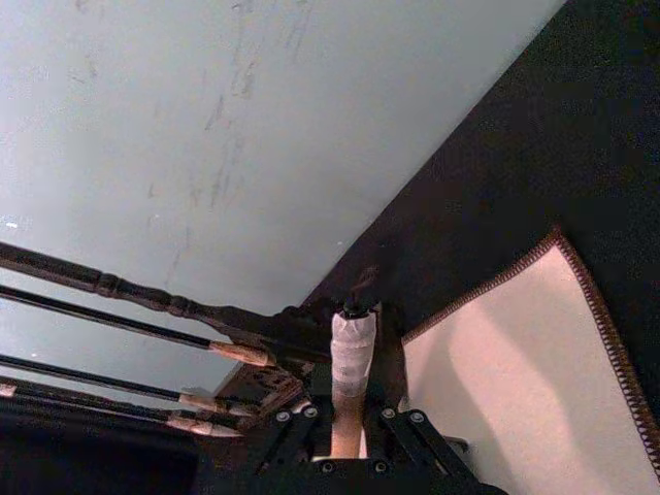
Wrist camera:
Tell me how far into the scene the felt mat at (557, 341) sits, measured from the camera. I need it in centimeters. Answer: 18.8 cm
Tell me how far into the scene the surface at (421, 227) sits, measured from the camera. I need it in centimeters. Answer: 33.3 cm
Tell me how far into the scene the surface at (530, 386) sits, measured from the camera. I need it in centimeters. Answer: 19.5 cm
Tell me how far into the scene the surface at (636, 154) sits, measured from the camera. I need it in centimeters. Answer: 18.3 cm
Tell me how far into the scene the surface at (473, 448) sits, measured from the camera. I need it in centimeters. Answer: 21.3 cm
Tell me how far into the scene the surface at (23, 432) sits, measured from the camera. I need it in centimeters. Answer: 91.8 cm
